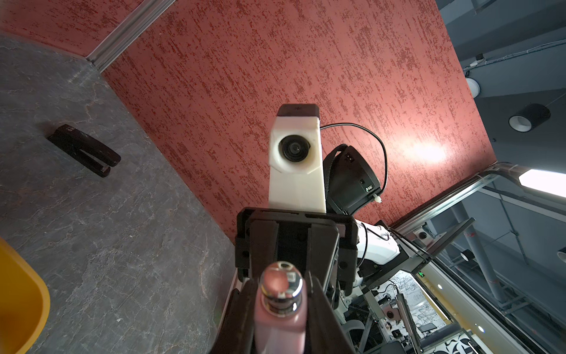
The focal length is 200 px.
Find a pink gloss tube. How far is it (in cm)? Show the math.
Pixel: (280, 310)
Endpoints: (254, 307), (307, 307)
Apparent size = 307 - 254 = 53 px
Physical size ≈ 1.9 cm
Distance = focal length × physical size / apparent size = 200 × 1.9 / 53 = 7.2 cm
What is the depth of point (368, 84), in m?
0.66
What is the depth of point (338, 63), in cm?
63.9
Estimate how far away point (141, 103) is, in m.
0.66
